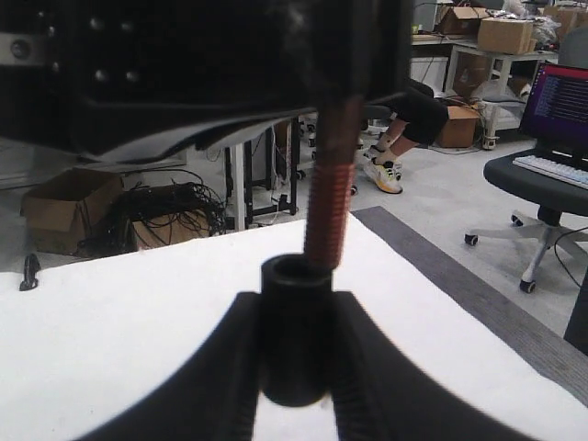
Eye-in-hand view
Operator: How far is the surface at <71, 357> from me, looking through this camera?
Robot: 501 mm
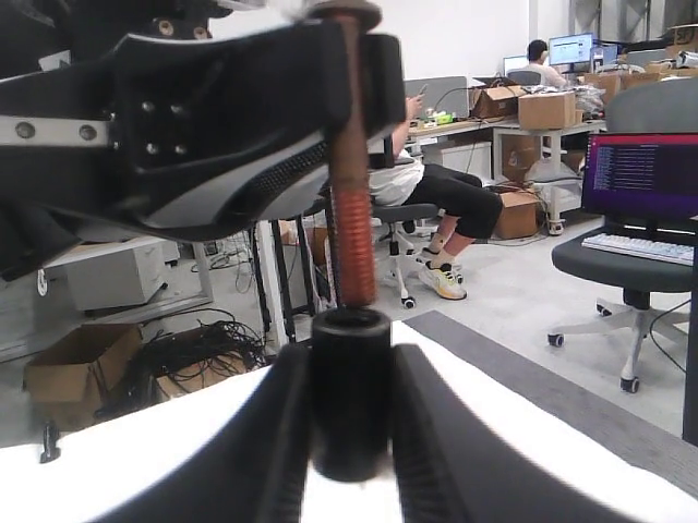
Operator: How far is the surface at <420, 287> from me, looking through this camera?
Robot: 2852 mm
